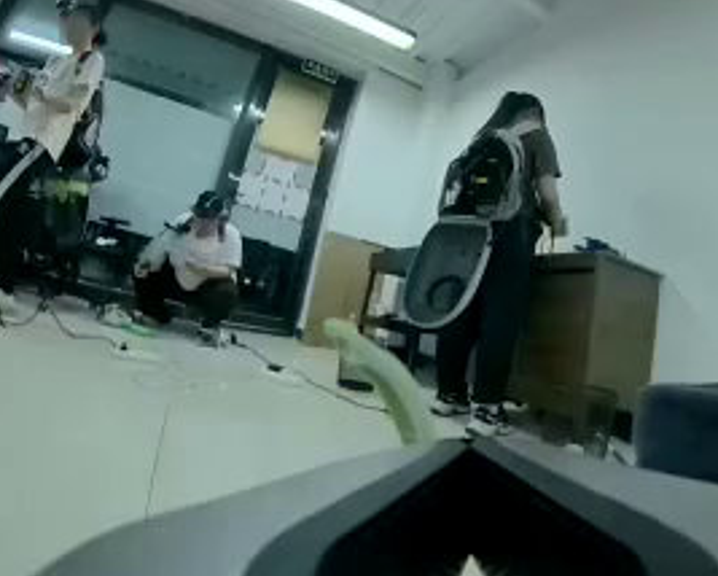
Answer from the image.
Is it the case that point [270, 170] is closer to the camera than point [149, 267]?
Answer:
no
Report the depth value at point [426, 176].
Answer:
about 12.0 ft
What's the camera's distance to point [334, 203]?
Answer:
about 11.7 ft
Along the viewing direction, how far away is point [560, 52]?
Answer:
about 7.4 ft
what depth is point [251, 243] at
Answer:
about 12.0 ft
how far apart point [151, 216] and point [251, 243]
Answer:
about 2.9 ft
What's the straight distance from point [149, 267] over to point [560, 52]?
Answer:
about 10.0 ft
